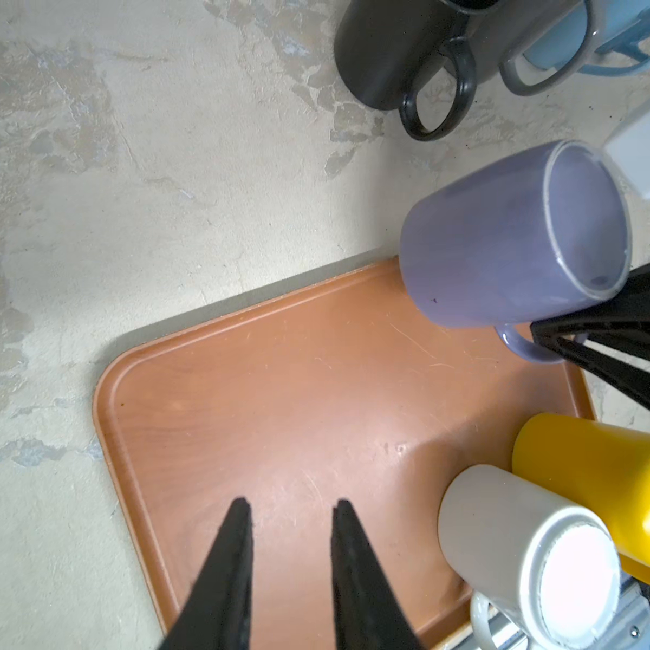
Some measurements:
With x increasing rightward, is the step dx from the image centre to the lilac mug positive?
yes
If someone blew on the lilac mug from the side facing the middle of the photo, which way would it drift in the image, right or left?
right
